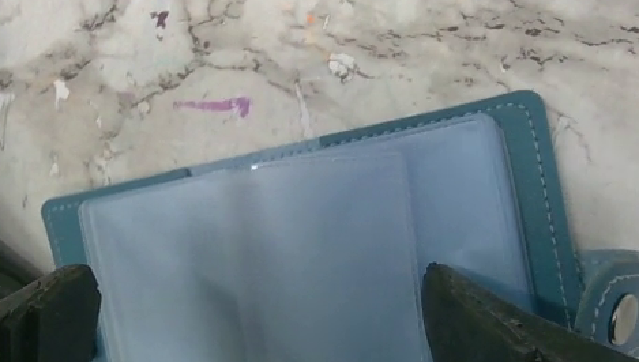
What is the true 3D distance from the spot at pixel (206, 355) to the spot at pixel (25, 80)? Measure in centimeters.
roughly 11.7 centimeters

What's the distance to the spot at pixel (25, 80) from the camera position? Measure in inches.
About 8.1 inches from the camera.

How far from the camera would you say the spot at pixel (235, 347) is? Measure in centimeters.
Looks like 17.4 centimeters.

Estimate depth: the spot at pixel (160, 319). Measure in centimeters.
I'd say 18.2 centimeters.

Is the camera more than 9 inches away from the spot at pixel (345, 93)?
no

